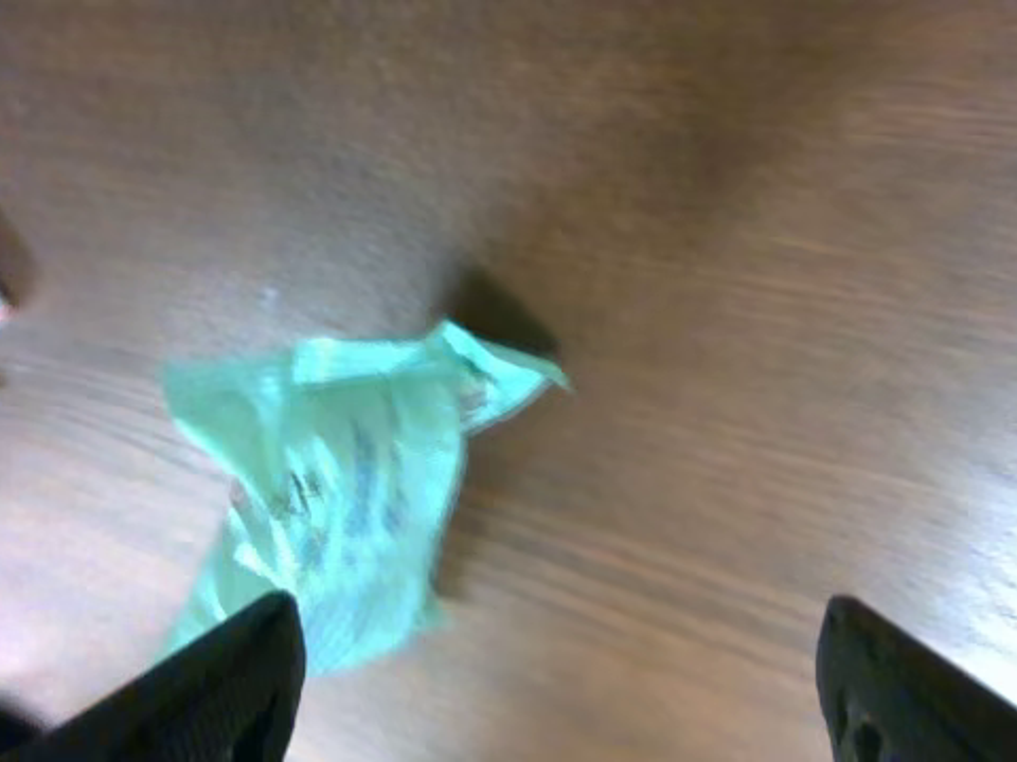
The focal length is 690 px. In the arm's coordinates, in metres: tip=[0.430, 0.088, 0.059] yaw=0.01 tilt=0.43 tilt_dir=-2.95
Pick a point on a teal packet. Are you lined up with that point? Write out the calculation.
Teal packet: pixel (337, 420)
Spot straight below the gripper: (687, 401)
Error right in the image: about -0.069 m
Error up in the image: about -0.005 m
Image right, in the arm's axes = (cos(yaw), sin(yaw)) = (cos(0.01), sin(0.01)) = (1.000, 0.010)
Image up, in the arm's axes = (-sin(yaw), cos(yaw)) = (-0.010, 1.000)
Move = error right * image right + error up * image up = -0.069 * (1.000, 0.010) + (-0.005) * (-0.010, 1.000) = (-0.069, -0.006) m
Goal = tip + move = (0.430, 0.088) + (-0.069, -0.006) = (0.361, 0.082) m
Length of the move = sqrt((-0.069)^2 + (-0.006)^2) = 0.069 m
Lined up (within 0.02 m)? 0.069 >= 0.02, so no
